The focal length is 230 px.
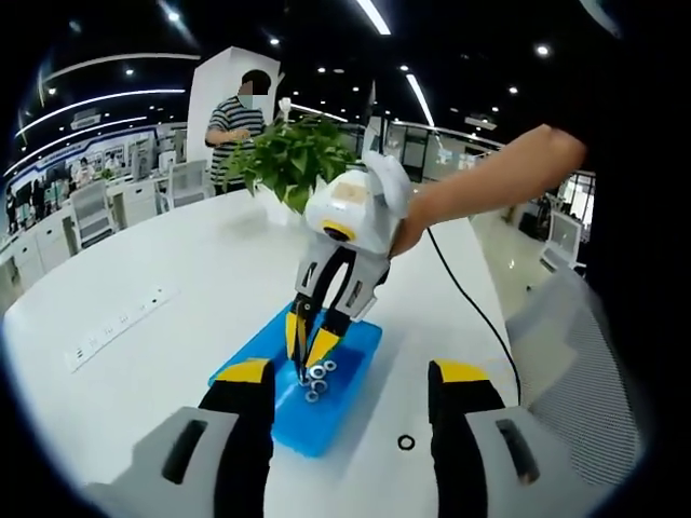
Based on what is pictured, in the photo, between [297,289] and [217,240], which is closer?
[297,289]

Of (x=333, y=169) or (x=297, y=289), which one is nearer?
(x=297, y=289)

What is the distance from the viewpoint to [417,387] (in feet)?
0.788

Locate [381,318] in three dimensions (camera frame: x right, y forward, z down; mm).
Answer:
(50, 353, 92)

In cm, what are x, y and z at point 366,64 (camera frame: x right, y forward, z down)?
(28.1, 289.6, -344.3)

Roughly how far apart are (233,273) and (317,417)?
32.9 centimetres

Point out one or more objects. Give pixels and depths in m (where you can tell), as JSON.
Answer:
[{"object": "white power strip", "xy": [113, 321]}, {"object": "green plant", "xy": [298, 158], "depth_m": 0.498}, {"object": "blue container", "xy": [274, 416]}]

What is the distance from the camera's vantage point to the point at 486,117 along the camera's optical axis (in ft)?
12.494

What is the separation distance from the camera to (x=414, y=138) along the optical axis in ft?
17.237

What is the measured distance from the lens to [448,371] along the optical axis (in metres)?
0.088

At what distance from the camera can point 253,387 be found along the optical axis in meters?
0.073

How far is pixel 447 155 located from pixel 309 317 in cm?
629.9

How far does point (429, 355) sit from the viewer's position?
28.9 cm

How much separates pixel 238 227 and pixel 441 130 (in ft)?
20.023

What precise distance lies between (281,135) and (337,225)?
541 millimetres

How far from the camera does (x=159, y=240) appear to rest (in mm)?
507

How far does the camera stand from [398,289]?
43.2cm

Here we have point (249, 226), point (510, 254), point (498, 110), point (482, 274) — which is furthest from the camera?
point (498, 110)
